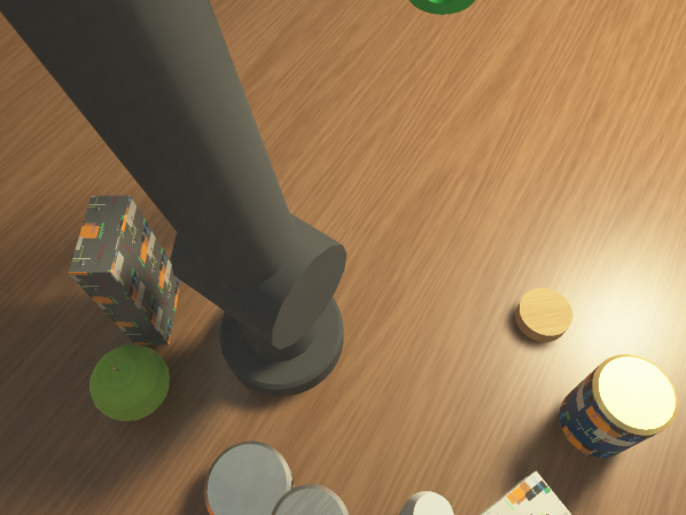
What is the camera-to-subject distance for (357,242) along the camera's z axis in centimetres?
72.4

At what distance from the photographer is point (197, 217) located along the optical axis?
13.52 inches

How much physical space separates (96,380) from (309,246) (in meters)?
0.283

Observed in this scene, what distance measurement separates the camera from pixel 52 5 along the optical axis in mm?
200

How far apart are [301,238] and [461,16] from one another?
0.657 metres

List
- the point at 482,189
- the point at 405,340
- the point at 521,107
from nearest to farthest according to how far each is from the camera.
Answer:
the point at 405,340
the point at 482,189
the point at 521,107

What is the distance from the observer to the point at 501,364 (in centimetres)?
63.7

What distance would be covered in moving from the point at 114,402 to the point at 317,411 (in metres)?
0.208

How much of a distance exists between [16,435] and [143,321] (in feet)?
0.619

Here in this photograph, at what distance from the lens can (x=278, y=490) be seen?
0.545 m

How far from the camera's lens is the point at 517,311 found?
0.655m

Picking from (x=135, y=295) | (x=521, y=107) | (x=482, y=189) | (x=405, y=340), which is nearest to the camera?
(x=135, y=295)

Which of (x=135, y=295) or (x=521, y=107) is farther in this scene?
(x=521, y=107)

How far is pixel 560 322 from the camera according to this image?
2.095 ft

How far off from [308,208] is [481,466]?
1.244 ft

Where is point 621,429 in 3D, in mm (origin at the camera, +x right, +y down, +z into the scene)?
(245, 151, 497)

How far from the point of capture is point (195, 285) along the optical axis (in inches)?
19.21

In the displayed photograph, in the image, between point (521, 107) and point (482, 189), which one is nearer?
point (482, 189)

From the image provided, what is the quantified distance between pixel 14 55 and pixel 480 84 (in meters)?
0.755

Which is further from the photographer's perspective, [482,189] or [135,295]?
[482,189]

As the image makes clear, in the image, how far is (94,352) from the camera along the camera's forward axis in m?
0.659

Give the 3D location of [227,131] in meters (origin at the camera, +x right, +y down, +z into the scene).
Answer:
(-0.061, -0.067, 0.297)

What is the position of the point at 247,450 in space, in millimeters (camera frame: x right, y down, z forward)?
(-96, 192, 565)
